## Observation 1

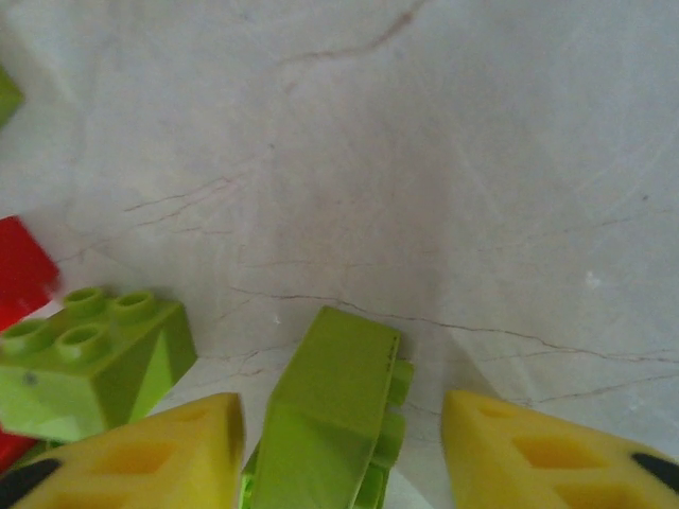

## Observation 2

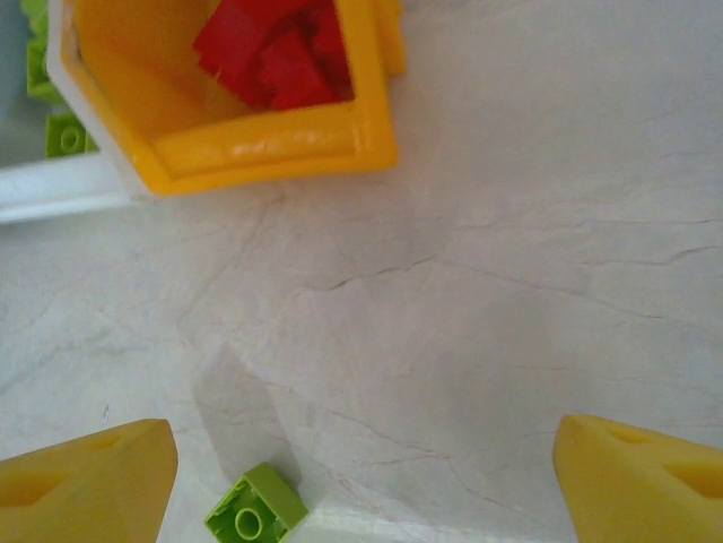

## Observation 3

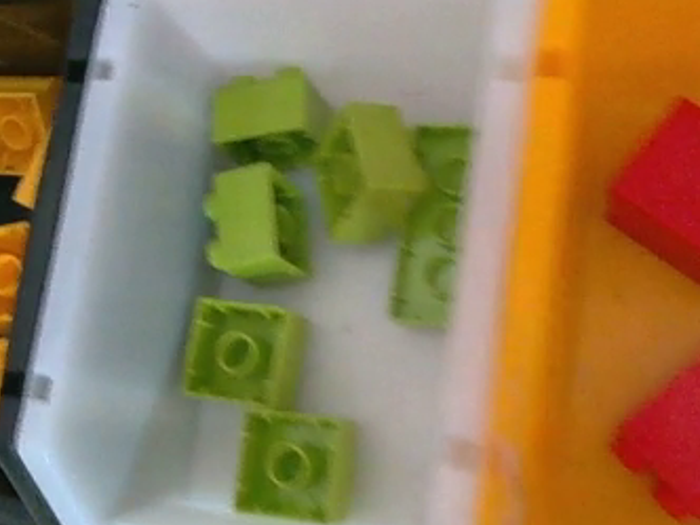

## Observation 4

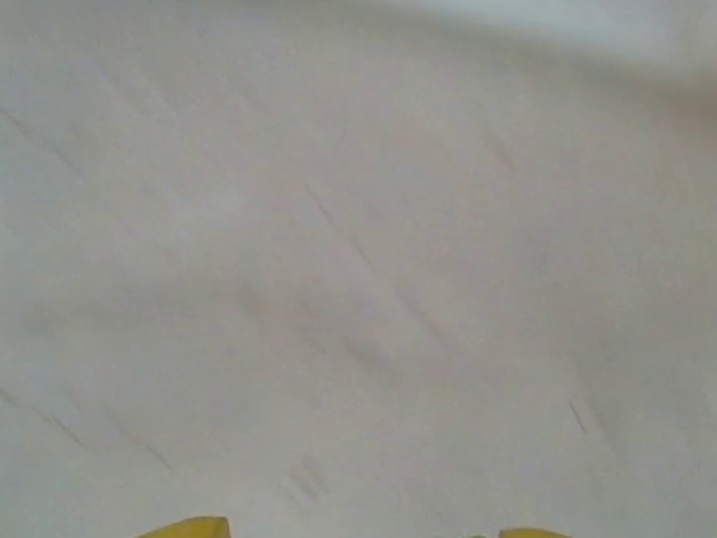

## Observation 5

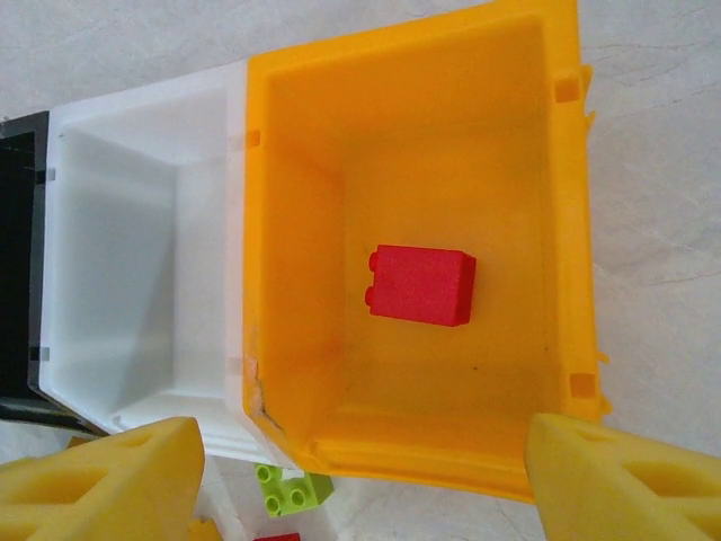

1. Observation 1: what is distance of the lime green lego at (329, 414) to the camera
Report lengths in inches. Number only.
2.7
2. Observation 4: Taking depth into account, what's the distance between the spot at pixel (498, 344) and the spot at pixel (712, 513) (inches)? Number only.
2.3
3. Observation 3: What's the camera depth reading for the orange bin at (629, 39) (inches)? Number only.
8.3
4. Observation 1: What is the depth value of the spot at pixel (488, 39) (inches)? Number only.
2.7
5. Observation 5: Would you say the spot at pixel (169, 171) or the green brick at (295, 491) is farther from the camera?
spot at pixel (169, 171)
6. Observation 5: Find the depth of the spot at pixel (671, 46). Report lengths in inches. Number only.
7.5
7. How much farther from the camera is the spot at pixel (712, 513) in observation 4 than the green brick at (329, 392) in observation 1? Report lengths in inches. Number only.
3.5
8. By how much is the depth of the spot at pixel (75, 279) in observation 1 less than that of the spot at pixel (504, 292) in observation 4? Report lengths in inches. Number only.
2.3
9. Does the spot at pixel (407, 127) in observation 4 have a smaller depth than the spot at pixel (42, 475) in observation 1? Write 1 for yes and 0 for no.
0
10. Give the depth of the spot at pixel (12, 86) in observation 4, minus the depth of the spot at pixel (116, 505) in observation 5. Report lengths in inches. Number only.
5.7
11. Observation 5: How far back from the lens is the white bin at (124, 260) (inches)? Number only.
9.9
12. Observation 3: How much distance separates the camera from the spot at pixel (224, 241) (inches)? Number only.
10.2
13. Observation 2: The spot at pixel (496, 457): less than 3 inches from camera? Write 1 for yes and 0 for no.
0
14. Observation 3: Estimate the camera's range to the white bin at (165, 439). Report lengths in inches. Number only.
10.4
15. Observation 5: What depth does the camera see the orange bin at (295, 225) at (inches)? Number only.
7.5
